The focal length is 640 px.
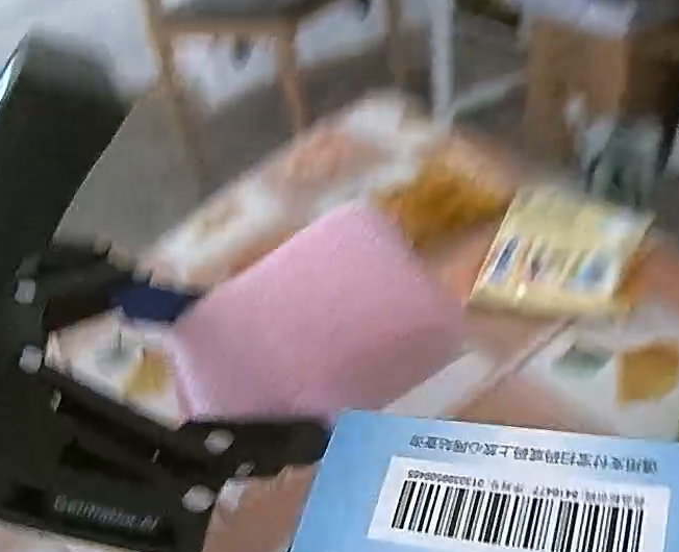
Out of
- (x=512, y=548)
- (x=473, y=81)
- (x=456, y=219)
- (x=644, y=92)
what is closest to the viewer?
(x=512, y=548)

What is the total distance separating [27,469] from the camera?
0.487 feet

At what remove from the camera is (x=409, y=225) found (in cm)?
39.5

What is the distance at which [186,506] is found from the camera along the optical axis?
0.554 ft

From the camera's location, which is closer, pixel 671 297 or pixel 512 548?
pixel 512 548

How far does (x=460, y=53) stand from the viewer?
5.560ft

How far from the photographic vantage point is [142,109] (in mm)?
1801

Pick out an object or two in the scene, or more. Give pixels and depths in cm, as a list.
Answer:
- flat light-blue cardboard box (538, 516): 8.4 cm

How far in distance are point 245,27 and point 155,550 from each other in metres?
0.99

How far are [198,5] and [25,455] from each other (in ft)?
3.67

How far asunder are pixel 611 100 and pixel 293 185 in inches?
32.89

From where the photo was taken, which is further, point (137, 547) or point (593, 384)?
point (593, 384)

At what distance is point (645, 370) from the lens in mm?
300

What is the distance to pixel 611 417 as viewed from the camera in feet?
0.93

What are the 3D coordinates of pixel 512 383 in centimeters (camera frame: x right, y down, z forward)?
(8.6, 5.4, 31.0)

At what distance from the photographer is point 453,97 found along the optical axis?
1.50 meters

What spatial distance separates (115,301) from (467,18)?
185.8 cm

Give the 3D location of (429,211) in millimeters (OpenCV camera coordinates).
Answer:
(55, -40, 400)
